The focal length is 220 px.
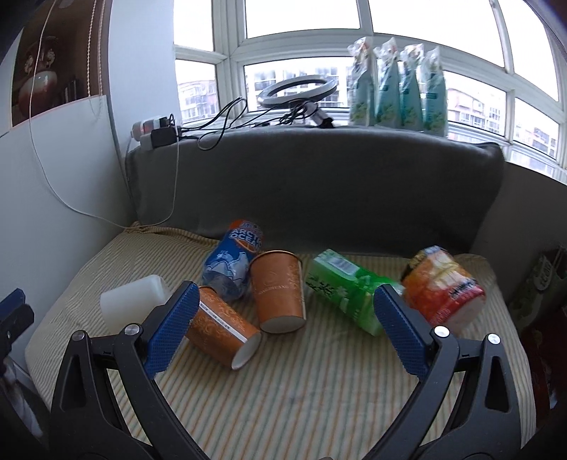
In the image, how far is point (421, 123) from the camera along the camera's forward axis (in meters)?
0.41

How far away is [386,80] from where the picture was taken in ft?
1.25

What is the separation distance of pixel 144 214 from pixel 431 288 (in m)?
0.63

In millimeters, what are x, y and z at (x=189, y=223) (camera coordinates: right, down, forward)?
(-218, -1, 466)

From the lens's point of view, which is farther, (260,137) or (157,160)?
(157,160)

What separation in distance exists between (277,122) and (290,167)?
0.397ft

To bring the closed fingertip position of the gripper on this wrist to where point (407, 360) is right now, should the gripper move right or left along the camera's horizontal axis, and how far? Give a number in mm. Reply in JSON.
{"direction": "right", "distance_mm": 49}

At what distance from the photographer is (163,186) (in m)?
0.44

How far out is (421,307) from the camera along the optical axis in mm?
196

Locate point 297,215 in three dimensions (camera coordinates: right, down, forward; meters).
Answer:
(0.024, -0.016, 0.395)

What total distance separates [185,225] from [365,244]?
39.3 centimetres

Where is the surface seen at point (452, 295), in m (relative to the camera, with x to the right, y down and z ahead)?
(0.169, 0.073, 0.163)

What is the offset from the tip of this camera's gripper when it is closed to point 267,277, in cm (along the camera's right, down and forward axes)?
(-2.1, 2.5, 11.8)

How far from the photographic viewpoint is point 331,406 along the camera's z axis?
0.15m

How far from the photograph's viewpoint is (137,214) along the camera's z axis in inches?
20.21

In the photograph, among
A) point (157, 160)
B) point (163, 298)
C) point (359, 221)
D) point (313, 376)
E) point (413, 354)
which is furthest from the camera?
point (157, 160)

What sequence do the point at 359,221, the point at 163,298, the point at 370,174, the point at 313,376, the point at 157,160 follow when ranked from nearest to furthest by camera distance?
the point at 313,376, the point at 163,298, the point at 370,174, the point at 359,221, the point at 157,160

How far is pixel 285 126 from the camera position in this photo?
14.05 inches

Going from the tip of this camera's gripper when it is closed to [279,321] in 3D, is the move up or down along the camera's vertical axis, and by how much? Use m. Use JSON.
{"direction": "down", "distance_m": 0.068}

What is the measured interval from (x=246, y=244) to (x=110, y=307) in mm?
218

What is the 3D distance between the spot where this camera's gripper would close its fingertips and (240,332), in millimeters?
103

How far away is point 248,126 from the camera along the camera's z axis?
415 millimetres

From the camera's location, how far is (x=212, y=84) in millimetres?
931

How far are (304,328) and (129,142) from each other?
62.5cm

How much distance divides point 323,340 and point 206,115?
1105 mm

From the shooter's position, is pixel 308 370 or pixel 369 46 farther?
pixel 369 46
